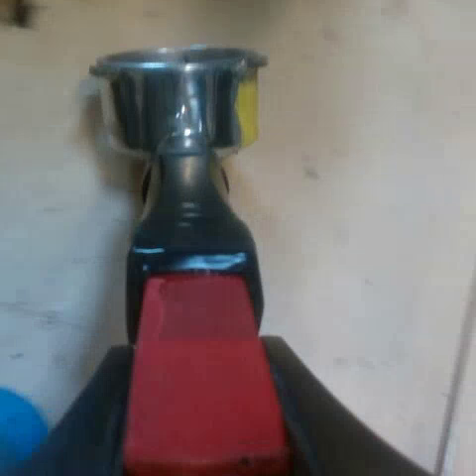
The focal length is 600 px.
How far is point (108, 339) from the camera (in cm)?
22.2
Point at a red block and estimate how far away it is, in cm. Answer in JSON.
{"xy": [205, 414], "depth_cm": 8.7}
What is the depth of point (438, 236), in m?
0.253
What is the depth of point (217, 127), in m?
0.196
